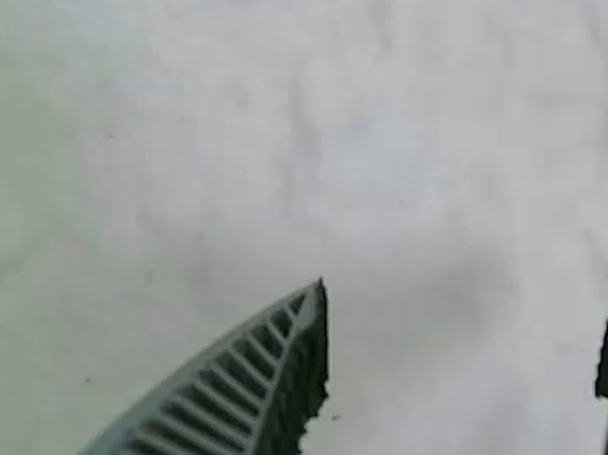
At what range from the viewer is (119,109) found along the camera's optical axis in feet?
0.582

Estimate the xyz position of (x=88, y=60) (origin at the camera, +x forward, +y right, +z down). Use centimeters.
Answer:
(18.0, -5.2, -4.0)

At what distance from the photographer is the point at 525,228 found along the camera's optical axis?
150 millimetres

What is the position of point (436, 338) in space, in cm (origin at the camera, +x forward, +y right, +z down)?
(15.5, 2.8, 2.3)

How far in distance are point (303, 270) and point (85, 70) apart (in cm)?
7.3

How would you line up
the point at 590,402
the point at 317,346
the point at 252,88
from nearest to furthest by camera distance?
the point at 317,346
the point at 590,402
the point at 252,88

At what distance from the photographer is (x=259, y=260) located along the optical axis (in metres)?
0.166

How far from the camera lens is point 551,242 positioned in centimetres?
14.9

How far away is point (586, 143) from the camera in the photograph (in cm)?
14.7

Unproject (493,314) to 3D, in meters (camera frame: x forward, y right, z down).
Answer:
(0.152, 0.039, 0.018)

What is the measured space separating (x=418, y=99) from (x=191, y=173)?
0.055 meters

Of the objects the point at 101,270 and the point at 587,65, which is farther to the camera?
the point at 101,270

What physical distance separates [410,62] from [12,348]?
114 mm

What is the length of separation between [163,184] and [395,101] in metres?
0.057

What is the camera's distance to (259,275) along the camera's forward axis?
166mm

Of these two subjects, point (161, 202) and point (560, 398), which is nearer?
point (560, 398)

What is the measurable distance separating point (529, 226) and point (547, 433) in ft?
0.136

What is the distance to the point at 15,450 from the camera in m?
0.181

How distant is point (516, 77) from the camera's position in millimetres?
152

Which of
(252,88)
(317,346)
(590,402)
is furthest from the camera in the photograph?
(252,88)

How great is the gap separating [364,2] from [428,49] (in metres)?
0.018

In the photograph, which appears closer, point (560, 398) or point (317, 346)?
point (317, 346)

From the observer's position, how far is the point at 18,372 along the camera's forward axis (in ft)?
0.595
